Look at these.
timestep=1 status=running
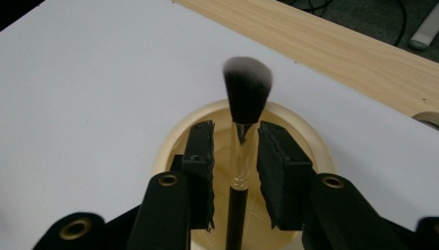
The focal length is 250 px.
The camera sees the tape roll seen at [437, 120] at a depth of 9.8 in.
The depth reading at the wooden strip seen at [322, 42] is 12.3 in.
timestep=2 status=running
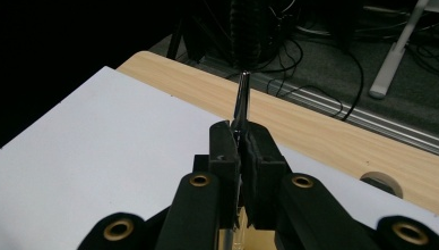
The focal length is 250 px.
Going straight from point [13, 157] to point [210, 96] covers 14.2 in.
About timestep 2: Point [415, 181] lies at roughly 12.8 in from the camera.
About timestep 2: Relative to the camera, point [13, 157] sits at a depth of 16.2 in.
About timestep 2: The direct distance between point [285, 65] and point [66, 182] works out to 54.0 in.
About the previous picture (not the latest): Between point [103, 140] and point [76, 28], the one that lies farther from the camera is point [76, 28].
